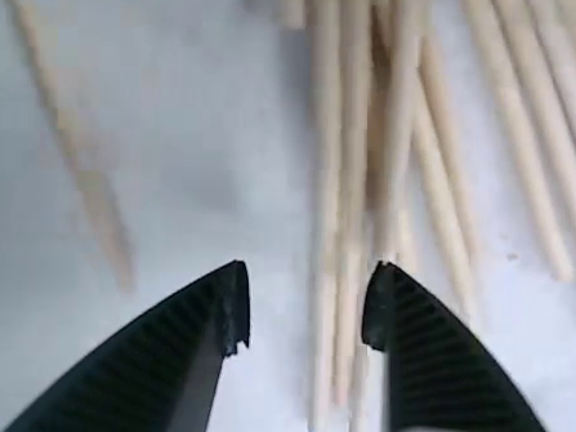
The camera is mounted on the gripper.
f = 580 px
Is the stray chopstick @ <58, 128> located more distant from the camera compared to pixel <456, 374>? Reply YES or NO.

YES

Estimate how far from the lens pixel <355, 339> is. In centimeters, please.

Roughly 15.0 centimeters from the viewpoint.

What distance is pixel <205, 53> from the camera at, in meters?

Around 0.127 meters.

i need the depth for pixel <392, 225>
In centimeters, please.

Around 13.9 centimeters.

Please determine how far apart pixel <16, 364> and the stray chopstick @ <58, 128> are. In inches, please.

Straight line: 2.4 inches.

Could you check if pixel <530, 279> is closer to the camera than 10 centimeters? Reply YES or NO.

NO

